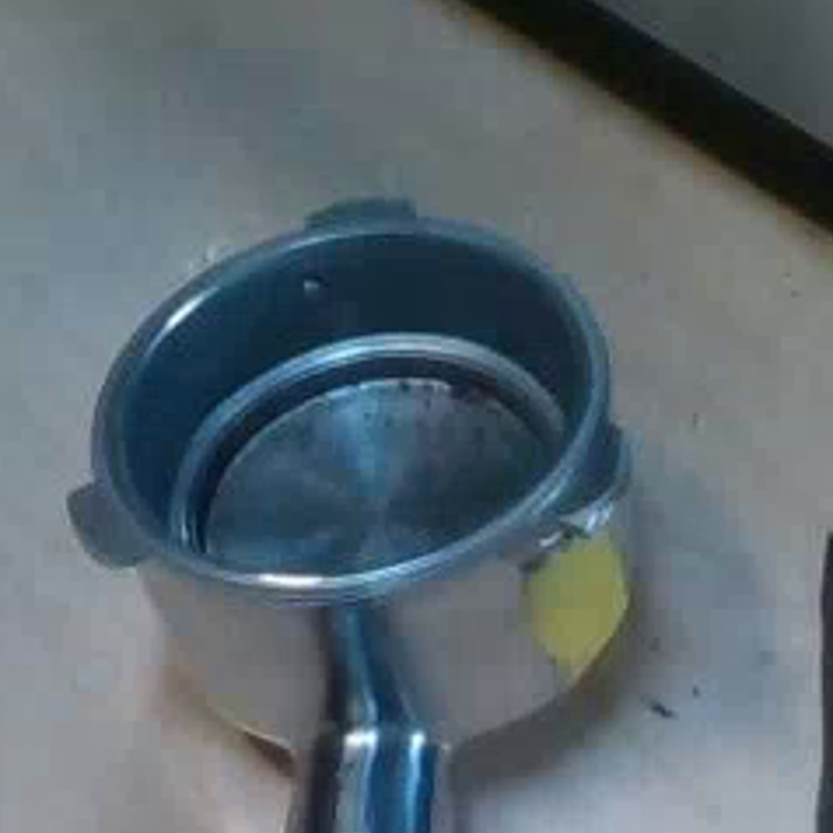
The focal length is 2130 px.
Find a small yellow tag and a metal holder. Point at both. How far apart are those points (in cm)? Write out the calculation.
Small yellow tag: pixel (575, 593), depth ≈ 23.2 cm
Metal holder: pixel (355, 488), depth ≈ 25.7 cm
Offset in the image plane ≈ 2.5 cm
Depth offset = 25.7 - 23.2 = 2.5 cm
Distance = √(offset in the image plane² + depth offset²) = √(2.5² + 2.5²) = 3.5 cm
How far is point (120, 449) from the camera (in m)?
0.242
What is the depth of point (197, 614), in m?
0.230
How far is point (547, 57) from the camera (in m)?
0.336
